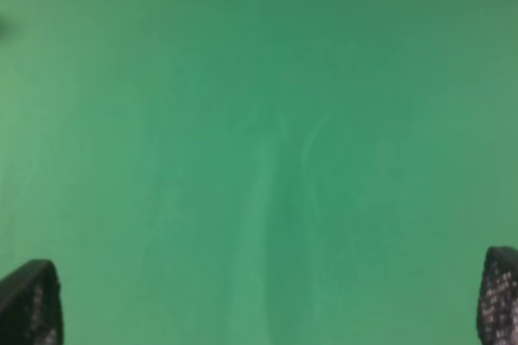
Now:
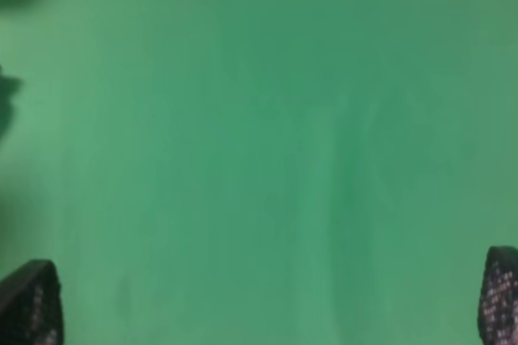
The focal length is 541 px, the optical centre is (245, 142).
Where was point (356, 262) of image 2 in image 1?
[293, 281]
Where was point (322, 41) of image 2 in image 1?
[264, 88]
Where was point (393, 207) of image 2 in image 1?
[328, 231]
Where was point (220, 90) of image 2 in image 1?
[166, 125]
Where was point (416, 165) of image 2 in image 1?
[350, 194]
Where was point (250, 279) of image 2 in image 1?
[188, 298]
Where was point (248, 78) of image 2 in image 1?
[194, 116]
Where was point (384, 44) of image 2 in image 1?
[320, 92]
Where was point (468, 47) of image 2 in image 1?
[395, 97]
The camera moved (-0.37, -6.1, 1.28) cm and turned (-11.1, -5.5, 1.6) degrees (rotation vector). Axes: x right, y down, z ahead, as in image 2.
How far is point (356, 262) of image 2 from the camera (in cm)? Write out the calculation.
Same point in image 1: (293, 281)
Lens distortion: small
Without the rotation = (293, 281) rotated by (11.1, 5.5, -1.6) degrees = (346, 172)
Parallax in y = 172 − 262 = -90 px
Pixels from centre = 172 − 142 = 30 px
Depth = (focal length × move down − pixels from centre × move ahead) ÷ parallax = (541 × (-6.1) − 30 × 1.28) ÷ (-90) = (-3300.1 − 38.4) ÷ (-90) = -3338.5 ÷ (-90) = 37.1 cm
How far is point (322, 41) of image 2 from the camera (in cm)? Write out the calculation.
Same point in image 1: (264, 88)
Lens distortion: small
Without the rotation = (264, 88) rotated by (11.1, 5.5, -1.6) degrees = (315, -24)
Parallax in y = -24 − 41 = -65 px
Pixels from centre = -24 − 142 = -166 px
Depth = (focal length × move down − pixels from centre × move ahead) ÷ parallax = (541 × (-6.1) − (-166) × 1.28) ÷ (-65) = (-3300.1 − (-212.48)) ÷ (-65) = -3087.62 ÷ (-65) = 47.5 cm
